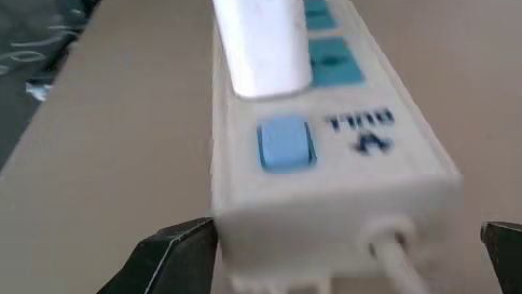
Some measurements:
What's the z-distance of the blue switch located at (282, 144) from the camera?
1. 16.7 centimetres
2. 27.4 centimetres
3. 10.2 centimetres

3

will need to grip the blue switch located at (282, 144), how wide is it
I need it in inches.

0.5 inches.

